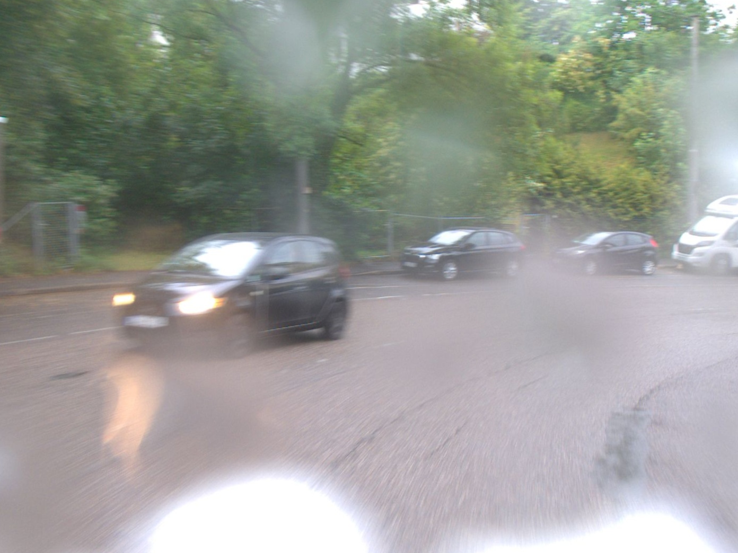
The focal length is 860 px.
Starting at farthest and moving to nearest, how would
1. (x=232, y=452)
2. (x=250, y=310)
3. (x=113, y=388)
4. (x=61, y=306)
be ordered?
1. (x=61, y=306)
2. (x=250, y=310)
3. (x=113, y=388)
4. (x=232, y=452)

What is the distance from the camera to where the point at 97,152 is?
27.6 m

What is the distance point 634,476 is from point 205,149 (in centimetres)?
2232

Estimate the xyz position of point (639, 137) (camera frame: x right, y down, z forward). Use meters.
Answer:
(12.56, -6.15, 39.77)

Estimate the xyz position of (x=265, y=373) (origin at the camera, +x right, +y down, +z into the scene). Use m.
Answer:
(-1.17, 1.05, 9.74)

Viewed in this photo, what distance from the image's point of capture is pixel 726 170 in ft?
124

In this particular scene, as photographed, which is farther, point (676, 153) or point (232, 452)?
point (676, 153)

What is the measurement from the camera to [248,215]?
1048 inches

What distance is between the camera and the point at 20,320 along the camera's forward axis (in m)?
13.2

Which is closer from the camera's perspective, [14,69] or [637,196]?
[14,69]

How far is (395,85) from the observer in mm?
22846

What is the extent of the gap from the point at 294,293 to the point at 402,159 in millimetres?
21862

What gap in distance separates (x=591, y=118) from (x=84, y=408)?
4663cm

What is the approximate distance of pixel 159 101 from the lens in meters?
27.2

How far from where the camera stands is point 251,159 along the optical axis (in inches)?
1060

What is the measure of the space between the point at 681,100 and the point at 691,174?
6.76 meters

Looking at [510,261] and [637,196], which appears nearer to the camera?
[510,261]

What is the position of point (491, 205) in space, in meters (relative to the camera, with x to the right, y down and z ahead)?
(4.51, -2.50, 31.52)

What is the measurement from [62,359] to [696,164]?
3002 cm

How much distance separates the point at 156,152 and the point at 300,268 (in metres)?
19.5

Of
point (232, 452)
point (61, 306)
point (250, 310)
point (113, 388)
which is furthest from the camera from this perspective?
point (61, 306)

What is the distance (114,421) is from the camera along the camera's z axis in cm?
708

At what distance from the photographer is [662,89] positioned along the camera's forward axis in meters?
40.7
